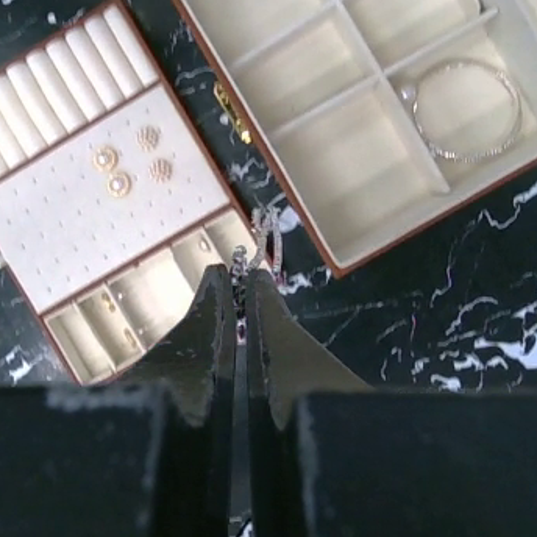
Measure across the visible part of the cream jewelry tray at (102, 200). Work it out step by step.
True span ≈ 15.2 cm
Edge pixels: (0, 253), (198, 137)
Span in pixels = √((198 − 0)² + (253 − 137)²) = 229 px
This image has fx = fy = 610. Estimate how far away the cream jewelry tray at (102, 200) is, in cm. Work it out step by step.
Depth = focal length × true span / span in pixels = 610 × 15.2 / 229 = 40.5 cm
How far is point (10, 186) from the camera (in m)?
0.400
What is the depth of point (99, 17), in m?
0.393
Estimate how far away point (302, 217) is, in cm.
35.7
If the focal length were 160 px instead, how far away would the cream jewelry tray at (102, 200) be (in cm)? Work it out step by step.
Depth = focal length × true span / span in pixels = 160 × 15.2 / 229 = 10.6 cm
